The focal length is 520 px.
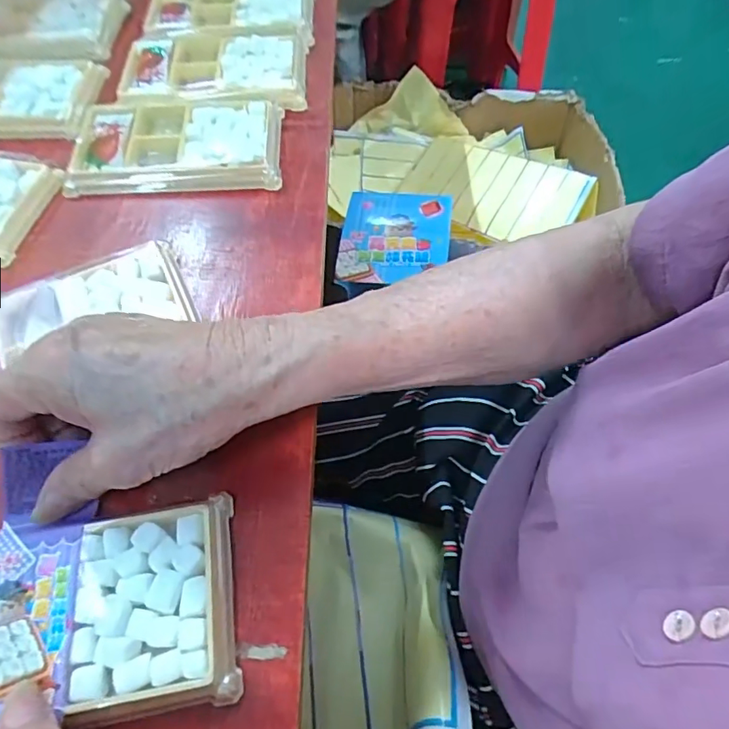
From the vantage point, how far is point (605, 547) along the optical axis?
0.230 m

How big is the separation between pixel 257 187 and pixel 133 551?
228mm

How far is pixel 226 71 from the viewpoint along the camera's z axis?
380 millimetres

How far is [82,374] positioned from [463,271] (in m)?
0.170

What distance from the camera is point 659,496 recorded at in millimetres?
208

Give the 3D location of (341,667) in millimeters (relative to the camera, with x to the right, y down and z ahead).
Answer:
(-15, 205, 349)

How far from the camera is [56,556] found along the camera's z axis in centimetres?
21.3

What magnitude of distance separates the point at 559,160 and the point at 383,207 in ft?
1.614

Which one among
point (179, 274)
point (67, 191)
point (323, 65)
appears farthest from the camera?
point (323, 65)

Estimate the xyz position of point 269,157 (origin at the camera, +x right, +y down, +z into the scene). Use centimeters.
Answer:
(-6.1, -13.4, 33.2)

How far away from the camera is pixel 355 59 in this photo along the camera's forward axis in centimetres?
105.7

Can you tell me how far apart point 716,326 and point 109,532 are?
0.261m

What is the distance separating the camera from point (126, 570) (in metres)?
0.213

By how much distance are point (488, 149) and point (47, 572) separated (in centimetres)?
103.9

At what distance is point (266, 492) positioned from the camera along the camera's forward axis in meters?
0.240

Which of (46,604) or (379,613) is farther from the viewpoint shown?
(379,613)

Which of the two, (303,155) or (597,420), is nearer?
(597,420)

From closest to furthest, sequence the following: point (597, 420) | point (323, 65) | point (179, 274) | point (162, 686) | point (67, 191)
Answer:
point (162, 686), point (597, 420), point (179, 274), point (67, 191), point (323, 65)

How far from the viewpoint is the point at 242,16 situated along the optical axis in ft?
1.334

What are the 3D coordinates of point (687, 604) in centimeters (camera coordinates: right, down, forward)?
(12.8, 9.5, 20.4)

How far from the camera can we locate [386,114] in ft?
3.351

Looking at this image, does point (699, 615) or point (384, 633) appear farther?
point (384, 633)

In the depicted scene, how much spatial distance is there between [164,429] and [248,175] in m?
0.202
